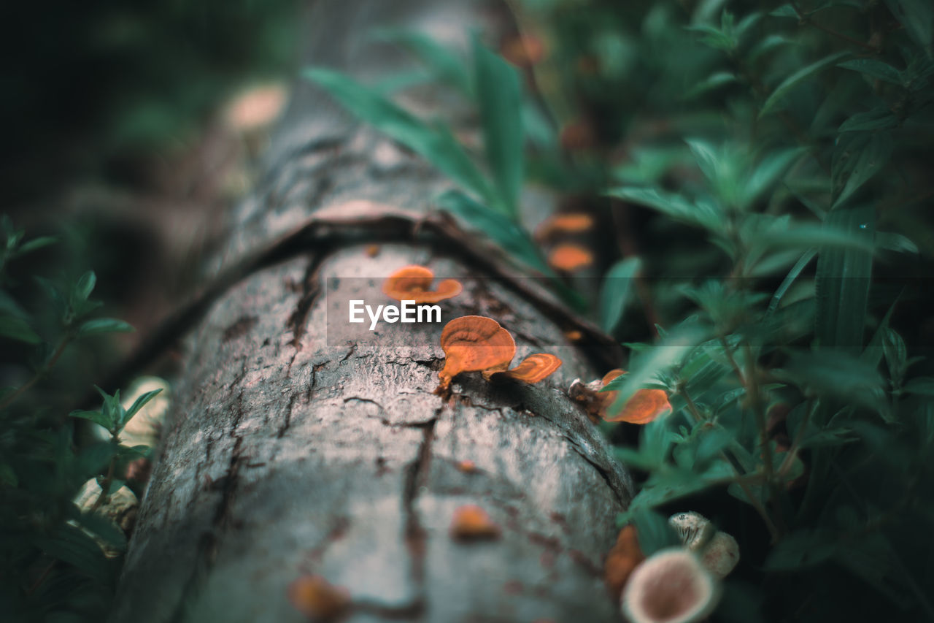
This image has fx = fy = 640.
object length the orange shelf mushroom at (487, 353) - 4.7 centimeters
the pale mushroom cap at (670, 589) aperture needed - 3.0 centimeters
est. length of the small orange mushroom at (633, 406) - 4.1 centimeters
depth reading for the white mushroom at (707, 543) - 24.8 centimeters
